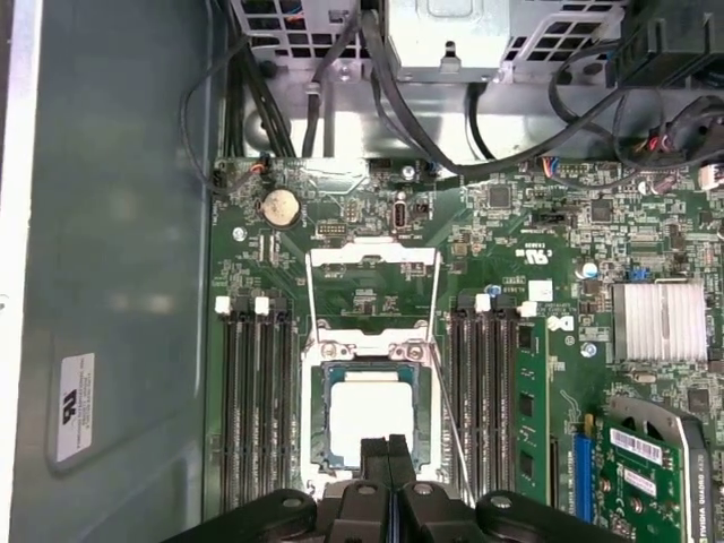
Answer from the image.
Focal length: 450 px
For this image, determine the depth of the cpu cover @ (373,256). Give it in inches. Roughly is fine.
10 in
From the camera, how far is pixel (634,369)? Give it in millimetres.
245 mm
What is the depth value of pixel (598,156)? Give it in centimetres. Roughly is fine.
27 cm
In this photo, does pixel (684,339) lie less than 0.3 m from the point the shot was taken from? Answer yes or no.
yes
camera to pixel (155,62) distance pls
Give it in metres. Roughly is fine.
0.19 m
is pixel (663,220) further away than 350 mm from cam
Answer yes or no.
no
